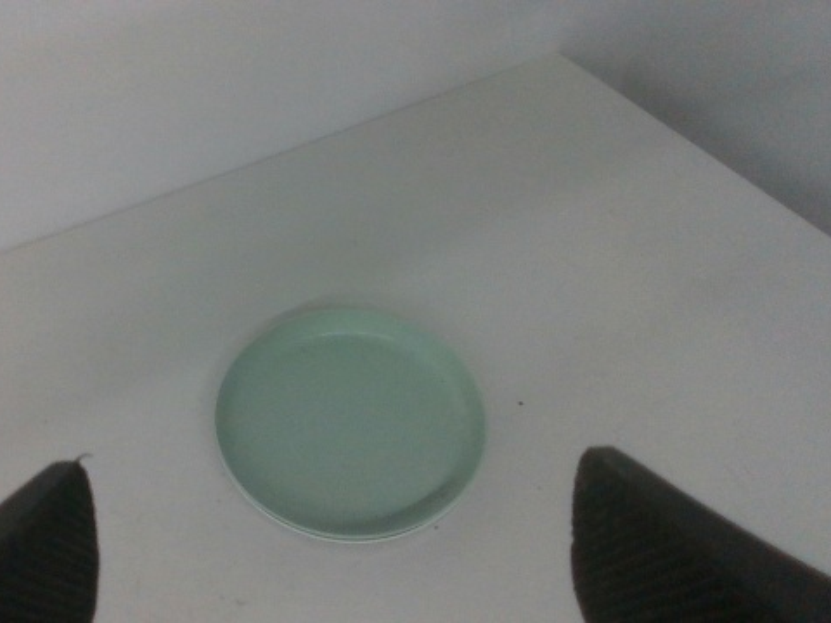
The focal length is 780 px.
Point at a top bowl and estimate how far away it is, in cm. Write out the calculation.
Position in the image: (352, 421)
Endpoints: (232, 365), (468, 482)
Apparent size = sqrt((468 - 232)^2 + (482 - 365)^2) = 263 px
True size: about 18.9 cm
Distance from the camera = focal length * true size / apparent size = 780 * 18.9 / 263 = 56.1 cm
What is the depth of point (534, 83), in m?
0.838
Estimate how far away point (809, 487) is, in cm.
53.5
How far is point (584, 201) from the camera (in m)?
0.718
